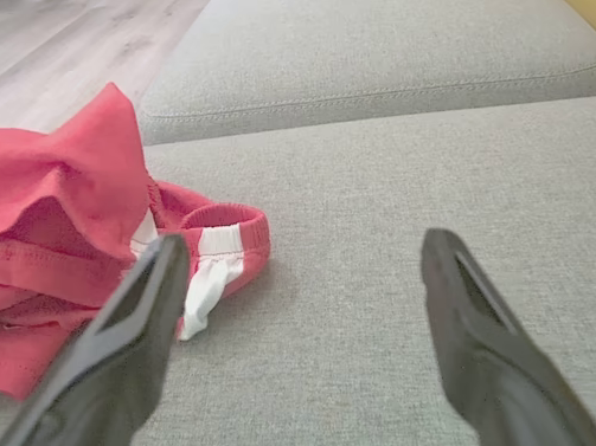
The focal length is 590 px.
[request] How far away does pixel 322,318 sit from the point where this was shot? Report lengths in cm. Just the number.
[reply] 27.5
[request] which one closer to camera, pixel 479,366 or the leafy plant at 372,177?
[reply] Not in the image
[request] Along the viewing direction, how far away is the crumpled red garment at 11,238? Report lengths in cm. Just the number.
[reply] 25.7
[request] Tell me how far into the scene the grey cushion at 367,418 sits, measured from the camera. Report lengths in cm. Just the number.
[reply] 23.2
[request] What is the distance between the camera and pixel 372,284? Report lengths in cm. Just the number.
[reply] 28.9
